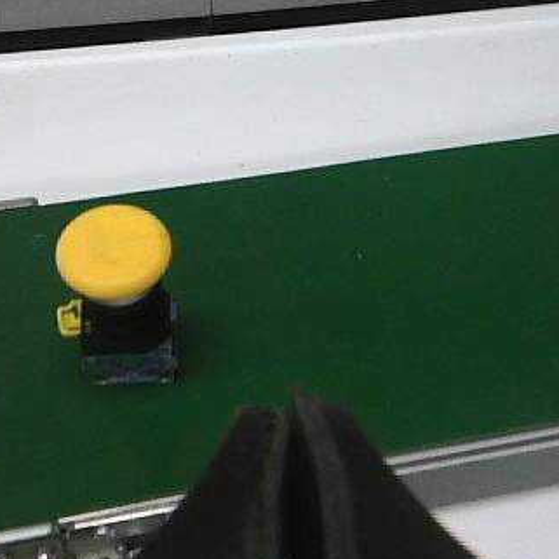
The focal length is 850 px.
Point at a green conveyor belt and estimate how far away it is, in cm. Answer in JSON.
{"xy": [410, 286], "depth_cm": 36.8}
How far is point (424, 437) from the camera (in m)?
0.327
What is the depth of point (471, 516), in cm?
38.2
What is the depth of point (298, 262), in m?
0.374
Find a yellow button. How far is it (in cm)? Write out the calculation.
Location: (115, 246)
Edges: (56, 252), (171, 252)
Span in the image = 171 - 56 = 115 px
Physical span ≈ 3.8 cm
Depth = focal length × physical span / span in the image = 850 × 3.8 / 115 = 28.1 cm
